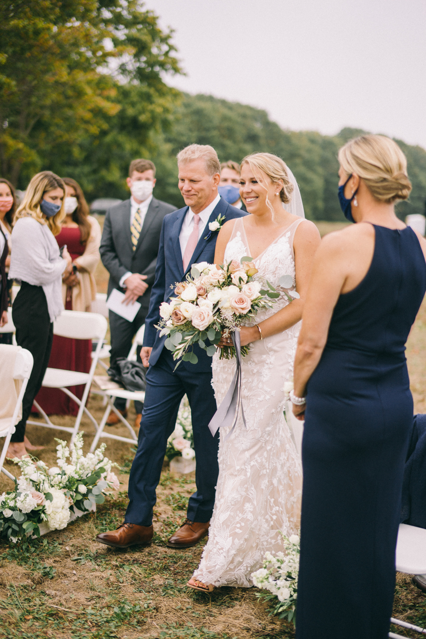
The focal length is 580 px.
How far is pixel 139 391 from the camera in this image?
514 cm

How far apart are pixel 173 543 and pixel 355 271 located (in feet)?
8.08

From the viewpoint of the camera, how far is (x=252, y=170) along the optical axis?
326 centimetres

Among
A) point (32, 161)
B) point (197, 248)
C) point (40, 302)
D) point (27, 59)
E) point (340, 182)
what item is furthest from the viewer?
point (32, 161)

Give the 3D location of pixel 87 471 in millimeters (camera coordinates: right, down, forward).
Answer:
(-914, 1103, 4176)

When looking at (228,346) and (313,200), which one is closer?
(228,346)

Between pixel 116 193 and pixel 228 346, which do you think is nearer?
pixel 228 346

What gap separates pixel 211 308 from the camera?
9.89 ft

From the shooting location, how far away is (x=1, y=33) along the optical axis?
17.6ft

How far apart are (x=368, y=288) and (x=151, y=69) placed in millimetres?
17416

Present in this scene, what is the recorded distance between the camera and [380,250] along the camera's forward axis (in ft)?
7.18

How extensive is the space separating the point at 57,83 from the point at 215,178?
648 centimetres

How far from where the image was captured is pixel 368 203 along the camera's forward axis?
228 centimetres

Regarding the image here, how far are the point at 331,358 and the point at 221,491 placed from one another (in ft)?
4.66

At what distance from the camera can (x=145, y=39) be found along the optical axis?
15438mm

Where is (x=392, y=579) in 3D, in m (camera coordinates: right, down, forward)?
(0.76, 1.10, 2.45)

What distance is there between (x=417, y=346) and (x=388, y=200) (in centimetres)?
1104

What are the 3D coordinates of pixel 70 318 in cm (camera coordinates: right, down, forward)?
(-142, -1, 575)

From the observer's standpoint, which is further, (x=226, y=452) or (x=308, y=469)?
(x=226, y=452)

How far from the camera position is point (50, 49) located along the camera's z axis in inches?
273

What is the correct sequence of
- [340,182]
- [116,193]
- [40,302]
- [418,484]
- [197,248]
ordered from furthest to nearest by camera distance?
[116,193] > [40,302] > [197,248] > [418,484] > [340,182]

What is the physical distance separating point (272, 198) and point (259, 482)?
5.35 ft

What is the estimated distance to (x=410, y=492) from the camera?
299 cm
